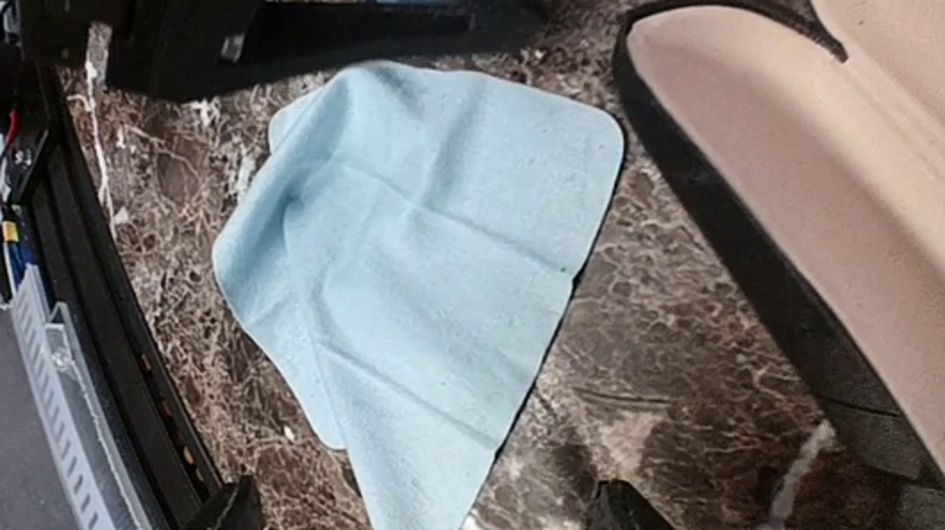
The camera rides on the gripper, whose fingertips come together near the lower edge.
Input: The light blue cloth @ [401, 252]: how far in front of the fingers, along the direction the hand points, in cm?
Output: 8.1
